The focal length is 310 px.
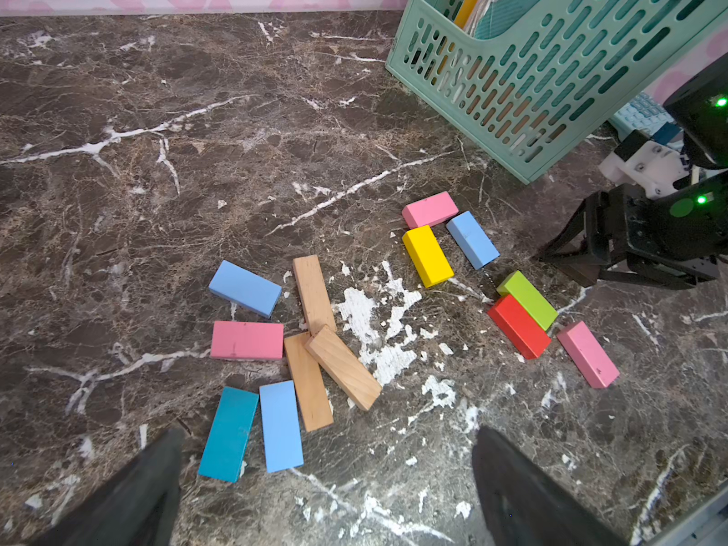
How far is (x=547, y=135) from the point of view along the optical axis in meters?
0.39

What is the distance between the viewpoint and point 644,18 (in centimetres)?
29.2

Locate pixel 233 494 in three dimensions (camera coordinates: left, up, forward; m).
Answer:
(0.102, -0.162, 0.228)

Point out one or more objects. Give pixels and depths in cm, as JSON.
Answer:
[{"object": "red brick", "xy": [517, 326], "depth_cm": 33.8}, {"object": "yellow brick", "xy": [427, 255], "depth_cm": 33.7}, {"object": "teal brick", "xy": [229, 432], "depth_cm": 23.0}, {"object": "green brick", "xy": [527, 300], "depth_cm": 35.4}, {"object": "light blue brick", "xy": [280, 425], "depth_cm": 24.1}, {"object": "pink brick", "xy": [428, 209], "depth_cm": 36.4}]

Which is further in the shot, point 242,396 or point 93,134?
point 93,134

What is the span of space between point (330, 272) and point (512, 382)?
0.700 ft

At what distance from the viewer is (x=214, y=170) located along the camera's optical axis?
31.8 cm

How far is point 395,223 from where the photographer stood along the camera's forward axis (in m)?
0.36

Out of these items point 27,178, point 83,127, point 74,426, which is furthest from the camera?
point 83,127

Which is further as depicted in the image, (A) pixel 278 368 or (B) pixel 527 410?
(B) pixel 527 410

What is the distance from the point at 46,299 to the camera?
231 millimetres

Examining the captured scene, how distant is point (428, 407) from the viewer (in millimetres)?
296

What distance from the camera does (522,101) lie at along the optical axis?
38.2 cm

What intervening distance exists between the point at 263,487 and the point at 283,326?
0.392ft

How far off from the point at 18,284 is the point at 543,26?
54.5 centimetres

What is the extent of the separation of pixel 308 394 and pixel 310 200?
19.2 centimetres

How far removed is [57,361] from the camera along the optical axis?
21.9 cm

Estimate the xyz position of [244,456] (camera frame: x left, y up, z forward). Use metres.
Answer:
(0.097, -0.139, 0.239)
